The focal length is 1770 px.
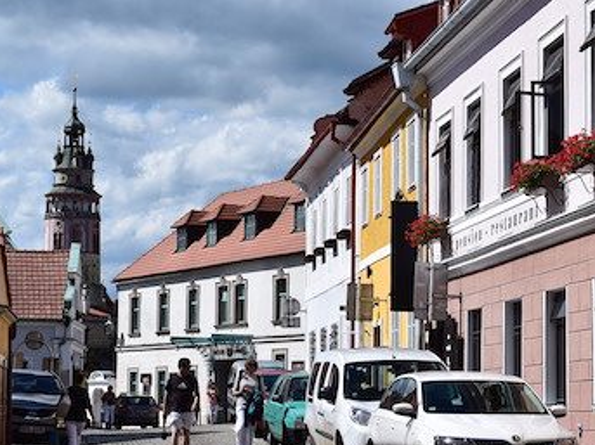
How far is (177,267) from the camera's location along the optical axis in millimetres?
79061

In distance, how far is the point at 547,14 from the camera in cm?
2448

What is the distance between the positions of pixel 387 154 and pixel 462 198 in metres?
7.86

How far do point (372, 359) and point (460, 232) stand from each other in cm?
506

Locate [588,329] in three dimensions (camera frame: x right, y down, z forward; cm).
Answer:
(357, 132, 2187)

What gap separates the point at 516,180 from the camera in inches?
940

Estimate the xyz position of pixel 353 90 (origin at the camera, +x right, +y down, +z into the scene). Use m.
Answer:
(1.37, -3.26, 43.93)

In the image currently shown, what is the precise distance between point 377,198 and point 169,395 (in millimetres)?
10448

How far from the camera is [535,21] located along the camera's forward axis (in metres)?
25.1

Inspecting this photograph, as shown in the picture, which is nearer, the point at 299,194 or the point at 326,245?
the point at 326,245

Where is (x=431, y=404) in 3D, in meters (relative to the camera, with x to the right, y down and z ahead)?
(1.52, 2.08, 20.32)

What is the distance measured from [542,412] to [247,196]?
194ft

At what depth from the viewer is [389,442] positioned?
20.9 meters

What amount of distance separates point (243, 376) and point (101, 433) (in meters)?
18.1

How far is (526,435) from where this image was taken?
1906 cm

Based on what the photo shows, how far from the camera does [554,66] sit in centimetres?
2426

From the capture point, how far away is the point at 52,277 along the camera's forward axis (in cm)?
6300

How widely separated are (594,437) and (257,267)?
167 feet

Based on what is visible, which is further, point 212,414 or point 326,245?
point 212,414

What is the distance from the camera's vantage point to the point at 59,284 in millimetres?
62635

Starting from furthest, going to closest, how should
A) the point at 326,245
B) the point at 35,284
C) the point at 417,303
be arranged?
1. the point at 35,284
2. the point at 326,245
3. the point at 417,303

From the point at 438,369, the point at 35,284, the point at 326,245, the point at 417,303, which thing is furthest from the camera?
the point at 35,284

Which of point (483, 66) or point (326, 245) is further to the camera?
point (326, 245)
